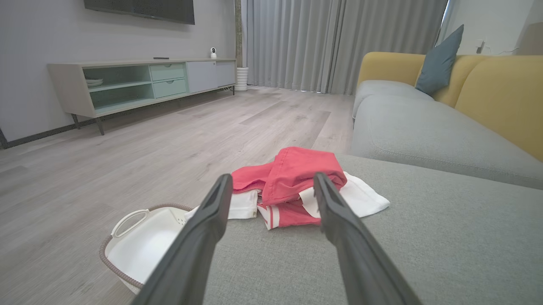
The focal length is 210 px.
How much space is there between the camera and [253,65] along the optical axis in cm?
399.1

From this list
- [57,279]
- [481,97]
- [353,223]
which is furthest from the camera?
[481,97]

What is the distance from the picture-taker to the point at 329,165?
32.4 centimetres

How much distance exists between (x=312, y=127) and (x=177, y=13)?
6.437 feet

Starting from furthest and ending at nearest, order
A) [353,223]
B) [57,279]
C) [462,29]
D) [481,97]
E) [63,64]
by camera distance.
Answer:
[462,29] → [63,64] → [481,97] → [57,279] → [353,223]

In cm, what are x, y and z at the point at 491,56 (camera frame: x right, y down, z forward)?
(133.9, -63.9, 117.4)

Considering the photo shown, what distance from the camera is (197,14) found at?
2571 millimetres

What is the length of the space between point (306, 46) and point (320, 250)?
12.828 feet

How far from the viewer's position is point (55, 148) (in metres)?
1.341

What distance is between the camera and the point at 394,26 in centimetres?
299.8

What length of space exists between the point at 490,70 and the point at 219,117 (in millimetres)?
1993

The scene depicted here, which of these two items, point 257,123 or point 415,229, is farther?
point 257,123

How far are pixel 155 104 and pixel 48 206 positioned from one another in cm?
183.4

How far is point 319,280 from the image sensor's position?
234mm

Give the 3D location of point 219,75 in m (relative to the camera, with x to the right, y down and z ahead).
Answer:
(-0.680, -1.133, 2.704)

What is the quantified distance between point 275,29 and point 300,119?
2382 mm

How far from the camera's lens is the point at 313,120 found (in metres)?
2.095

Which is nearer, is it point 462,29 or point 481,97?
point 481,97

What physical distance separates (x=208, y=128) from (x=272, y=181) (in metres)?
1.585

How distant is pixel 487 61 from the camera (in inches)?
45.79

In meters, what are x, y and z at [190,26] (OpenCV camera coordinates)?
(-1.009, -1.689, 2.527)

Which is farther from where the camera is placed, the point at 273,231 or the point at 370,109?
the point at 370,109

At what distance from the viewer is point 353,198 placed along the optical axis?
34.8cm
